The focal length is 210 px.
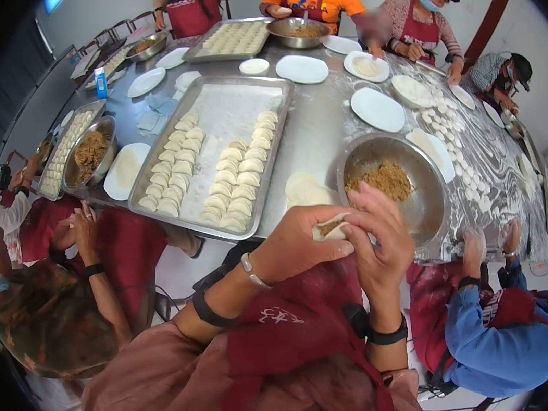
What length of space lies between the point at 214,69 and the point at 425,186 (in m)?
0.864

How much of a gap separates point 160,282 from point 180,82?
99.0cm

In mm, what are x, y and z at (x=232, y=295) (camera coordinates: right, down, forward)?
(-51, 108, 234)

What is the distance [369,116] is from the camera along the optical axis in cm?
53.4

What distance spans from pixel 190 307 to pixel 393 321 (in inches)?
10.94

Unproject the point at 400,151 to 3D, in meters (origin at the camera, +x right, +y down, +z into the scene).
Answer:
(0.321, -0.140, 0.455)

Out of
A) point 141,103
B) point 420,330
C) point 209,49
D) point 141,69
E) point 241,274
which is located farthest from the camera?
point 141,69

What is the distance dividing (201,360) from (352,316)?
22.1 centimetres

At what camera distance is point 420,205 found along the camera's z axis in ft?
1.425

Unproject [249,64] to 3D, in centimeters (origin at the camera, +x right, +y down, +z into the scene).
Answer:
(-9.0, -47.8, 59.6)

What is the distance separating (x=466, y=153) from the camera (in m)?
0.527

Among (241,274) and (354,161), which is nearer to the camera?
(241,274)

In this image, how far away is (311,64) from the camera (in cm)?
63.2

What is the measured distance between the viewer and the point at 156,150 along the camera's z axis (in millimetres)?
497

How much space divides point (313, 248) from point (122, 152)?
628 millimetres

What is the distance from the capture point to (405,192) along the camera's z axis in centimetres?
44.8

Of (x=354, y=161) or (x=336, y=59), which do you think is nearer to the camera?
(x=354, y=161)

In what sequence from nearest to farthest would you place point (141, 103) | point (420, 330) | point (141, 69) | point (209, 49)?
point (420, 330) < point (141, 103) < point (209, 49) < point (141, 69)

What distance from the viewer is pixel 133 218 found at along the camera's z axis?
54.9 cm

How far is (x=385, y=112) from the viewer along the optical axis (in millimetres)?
540

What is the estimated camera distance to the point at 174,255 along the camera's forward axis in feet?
3.455

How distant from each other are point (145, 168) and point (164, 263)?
2.433 feet

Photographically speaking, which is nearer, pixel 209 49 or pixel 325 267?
pixel 325 267
